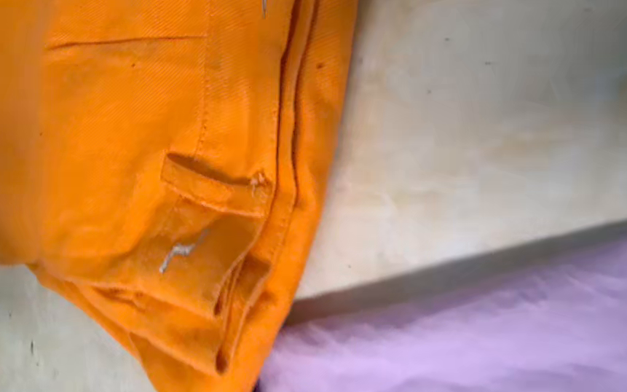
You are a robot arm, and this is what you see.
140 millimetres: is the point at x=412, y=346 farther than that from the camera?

yep

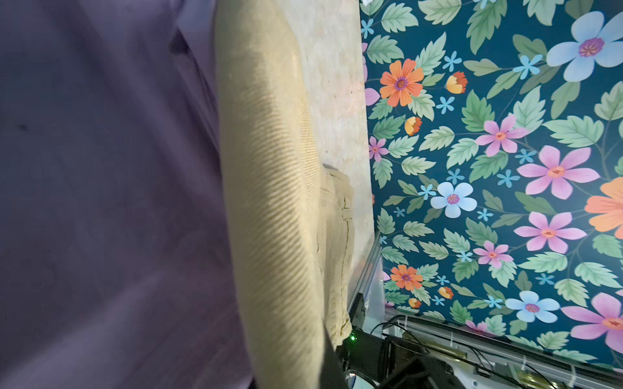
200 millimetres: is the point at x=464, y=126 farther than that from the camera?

yep

